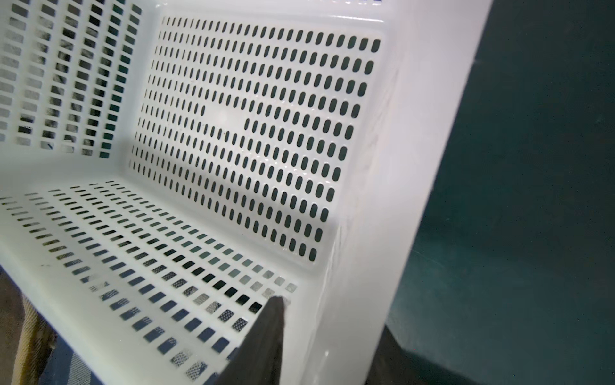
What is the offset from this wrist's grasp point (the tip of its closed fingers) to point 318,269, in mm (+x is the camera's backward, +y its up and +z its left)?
(-83, -10, -4)

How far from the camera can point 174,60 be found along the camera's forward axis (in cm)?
23.8

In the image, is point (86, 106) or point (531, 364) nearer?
point (531, 364)

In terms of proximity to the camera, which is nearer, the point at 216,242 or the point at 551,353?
the point at 551,353

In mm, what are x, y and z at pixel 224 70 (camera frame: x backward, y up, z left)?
(-215, 112, 83)

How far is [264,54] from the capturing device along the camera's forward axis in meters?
0.199

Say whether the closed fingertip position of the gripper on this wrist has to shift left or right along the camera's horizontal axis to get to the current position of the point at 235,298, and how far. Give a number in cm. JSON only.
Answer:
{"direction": "left", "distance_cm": 5.4}

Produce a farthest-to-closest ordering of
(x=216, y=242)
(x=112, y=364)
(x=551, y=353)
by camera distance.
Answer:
1. (x=216, y=242)
2. (x=551, y=353)
3. (x=112, y=364)

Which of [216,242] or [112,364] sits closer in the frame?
[112,364]

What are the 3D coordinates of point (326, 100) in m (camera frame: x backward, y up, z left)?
(-0.177, 0.069, -0.016)

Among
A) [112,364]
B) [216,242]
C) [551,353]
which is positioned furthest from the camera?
[216,242]

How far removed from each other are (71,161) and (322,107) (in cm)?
26.7

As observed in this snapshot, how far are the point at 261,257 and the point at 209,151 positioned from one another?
0.379ft

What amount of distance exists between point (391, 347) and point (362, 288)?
0.018 m

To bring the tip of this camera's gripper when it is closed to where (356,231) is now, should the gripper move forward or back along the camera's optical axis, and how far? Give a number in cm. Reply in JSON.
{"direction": "back", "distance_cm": 2.4}

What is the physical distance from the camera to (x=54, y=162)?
8.51 inches

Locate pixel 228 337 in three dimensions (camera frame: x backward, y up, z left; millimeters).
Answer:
(-122, -78, 45)

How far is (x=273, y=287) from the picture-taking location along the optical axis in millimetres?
166

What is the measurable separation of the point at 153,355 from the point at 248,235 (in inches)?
4.10

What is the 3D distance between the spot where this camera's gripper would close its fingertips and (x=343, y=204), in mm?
87

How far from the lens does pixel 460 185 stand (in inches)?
5.89

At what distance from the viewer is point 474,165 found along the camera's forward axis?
0.147 metres

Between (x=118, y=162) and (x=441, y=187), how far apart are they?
338 mm

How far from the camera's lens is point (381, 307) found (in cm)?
6.5

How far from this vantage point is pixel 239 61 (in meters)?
0.211

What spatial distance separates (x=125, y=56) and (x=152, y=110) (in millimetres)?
60

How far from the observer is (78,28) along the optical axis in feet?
0.683
